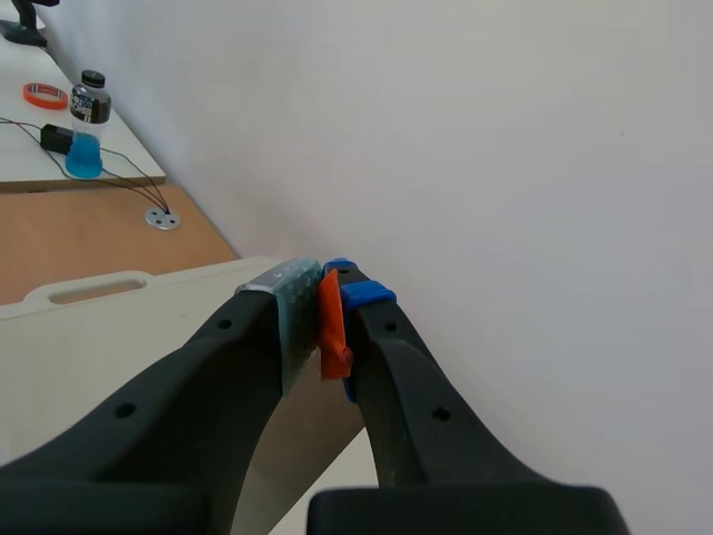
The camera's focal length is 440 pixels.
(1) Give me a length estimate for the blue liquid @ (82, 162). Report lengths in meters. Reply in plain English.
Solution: The physical length of the blue liquid @ (82, 162) comes to roughly 0.092 meters.
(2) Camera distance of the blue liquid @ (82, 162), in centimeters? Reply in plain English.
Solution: The depth of the blue liquid @ (82, 162) is 91.2 centimeters.
